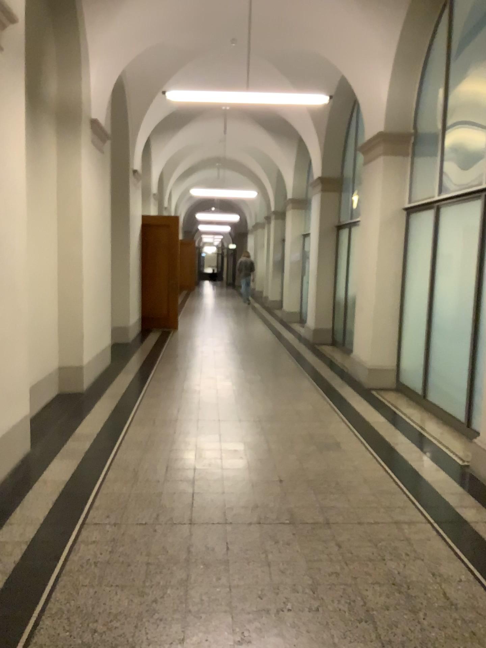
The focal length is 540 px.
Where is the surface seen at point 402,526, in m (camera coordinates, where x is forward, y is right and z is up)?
(3.15, 0.92, -1.18)

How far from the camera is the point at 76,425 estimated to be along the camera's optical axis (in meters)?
4.72

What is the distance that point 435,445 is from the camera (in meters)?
4.55

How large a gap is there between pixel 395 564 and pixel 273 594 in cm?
68

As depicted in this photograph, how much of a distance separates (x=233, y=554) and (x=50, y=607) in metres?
0.90

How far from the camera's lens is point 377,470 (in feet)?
13.0

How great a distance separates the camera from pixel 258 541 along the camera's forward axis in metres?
2.94

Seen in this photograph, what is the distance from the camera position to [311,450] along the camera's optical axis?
435 cm

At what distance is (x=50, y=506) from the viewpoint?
3271mm

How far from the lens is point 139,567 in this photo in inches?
105

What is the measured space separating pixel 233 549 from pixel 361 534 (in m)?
0.75

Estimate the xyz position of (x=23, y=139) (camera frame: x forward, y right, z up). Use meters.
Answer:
(3.73, -1.52, 1.25)

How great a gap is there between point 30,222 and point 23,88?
1.42m

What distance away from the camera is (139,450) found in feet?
13.9

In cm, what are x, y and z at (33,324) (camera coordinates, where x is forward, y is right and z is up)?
(446, -173, -2)

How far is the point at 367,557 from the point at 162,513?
1194 mm

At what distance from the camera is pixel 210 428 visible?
4.82m
